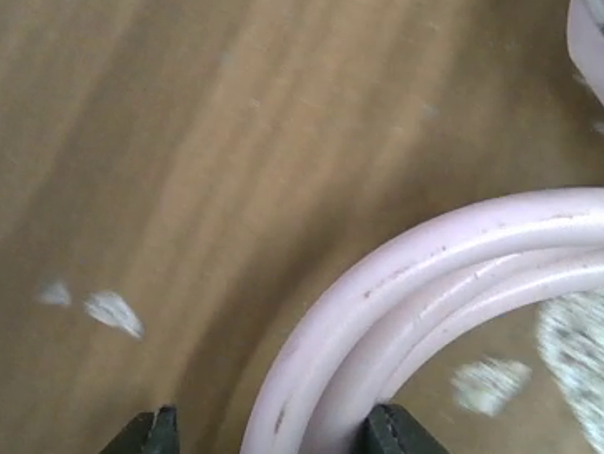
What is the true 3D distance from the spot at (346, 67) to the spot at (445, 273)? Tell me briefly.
Around 35 mm, point to point.
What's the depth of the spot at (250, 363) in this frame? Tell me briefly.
Looks like 100 mm.
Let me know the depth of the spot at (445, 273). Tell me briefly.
Roughly 86 mm.
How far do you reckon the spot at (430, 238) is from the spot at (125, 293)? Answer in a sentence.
It comes to 48 mm.
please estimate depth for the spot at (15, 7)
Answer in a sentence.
It's about 105 mm away.
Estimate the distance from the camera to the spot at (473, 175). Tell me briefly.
98 mm, roughly.
